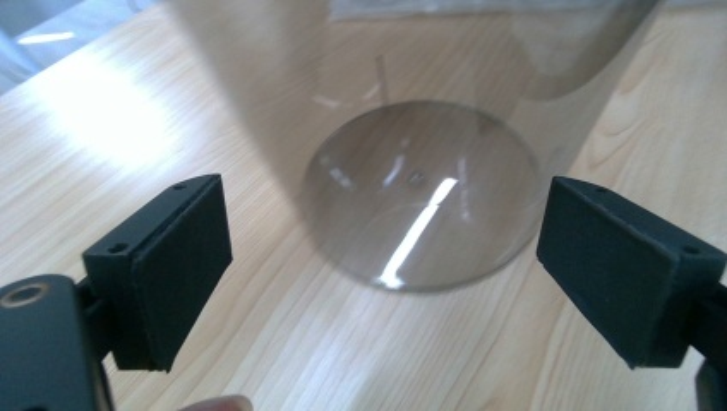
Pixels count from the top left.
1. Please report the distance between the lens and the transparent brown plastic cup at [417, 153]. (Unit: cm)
23.9
